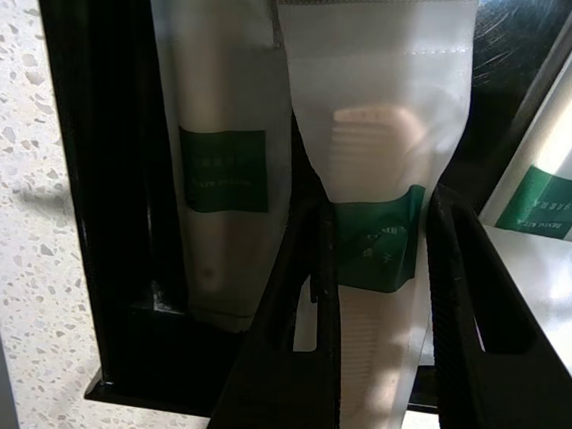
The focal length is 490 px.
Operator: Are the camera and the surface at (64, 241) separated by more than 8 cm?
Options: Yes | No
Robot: Yes
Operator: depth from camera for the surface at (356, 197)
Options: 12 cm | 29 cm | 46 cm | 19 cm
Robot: 12 cm
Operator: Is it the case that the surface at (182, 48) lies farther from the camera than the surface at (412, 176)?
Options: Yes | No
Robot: Yes
